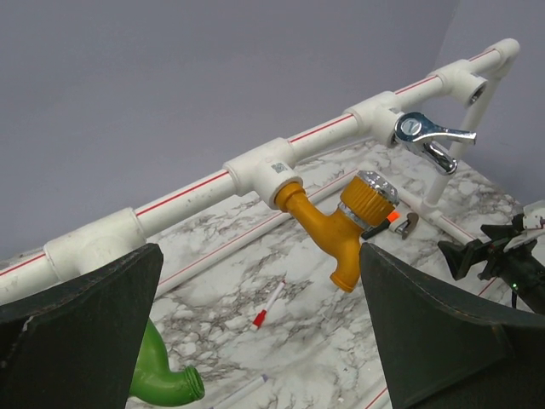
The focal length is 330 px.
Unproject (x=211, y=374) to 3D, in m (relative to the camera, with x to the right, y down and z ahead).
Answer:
(-0.104, 0.271, 0.543)

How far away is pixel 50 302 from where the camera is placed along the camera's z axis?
0.269 ft

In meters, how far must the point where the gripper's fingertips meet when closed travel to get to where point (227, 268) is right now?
0.55

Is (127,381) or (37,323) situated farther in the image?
(127,381)

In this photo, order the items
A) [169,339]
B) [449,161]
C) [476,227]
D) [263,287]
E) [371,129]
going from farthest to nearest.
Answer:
[476,227]
[263,287]
[169,339]
[371,129]
[449,161]

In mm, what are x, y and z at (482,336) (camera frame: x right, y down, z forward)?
(40, 24, 63)

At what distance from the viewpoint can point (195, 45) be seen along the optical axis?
587 mm

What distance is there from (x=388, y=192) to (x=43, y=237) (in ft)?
2.50

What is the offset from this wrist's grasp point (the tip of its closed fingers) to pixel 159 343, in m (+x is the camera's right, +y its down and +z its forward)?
(-0.065, 0.066, 0.058)

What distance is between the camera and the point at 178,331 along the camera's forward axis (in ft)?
1.94

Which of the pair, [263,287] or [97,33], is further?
[263,287]

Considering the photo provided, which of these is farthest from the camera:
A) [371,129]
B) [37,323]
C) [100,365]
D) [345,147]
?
[345,147]

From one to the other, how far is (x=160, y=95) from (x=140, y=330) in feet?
1.91

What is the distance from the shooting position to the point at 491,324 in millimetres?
61

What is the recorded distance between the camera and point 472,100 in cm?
41.5

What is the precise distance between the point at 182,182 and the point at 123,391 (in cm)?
70.9

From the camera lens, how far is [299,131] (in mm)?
843

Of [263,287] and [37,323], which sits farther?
[263,287]

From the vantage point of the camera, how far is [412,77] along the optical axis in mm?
901

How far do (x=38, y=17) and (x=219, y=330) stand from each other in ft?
1.82

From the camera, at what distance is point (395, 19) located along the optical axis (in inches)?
29.29

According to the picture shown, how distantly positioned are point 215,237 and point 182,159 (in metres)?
0.19

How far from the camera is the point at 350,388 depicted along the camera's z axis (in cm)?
52.6

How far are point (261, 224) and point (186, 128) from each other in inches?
10.27

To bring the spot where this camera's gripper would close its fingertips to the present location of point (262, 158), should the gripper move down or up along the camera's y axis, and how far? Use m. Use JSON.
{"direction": "up", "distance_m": 0.063}

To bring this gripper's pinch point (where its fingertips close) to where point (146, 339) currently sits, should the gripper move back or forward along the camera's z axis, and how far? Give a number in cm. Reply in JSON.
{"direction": "forward", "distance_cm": 5.4}

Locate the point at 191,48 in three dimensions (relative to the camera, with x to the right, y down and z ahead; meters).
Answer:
(-0.148, -0.283, 0.586)
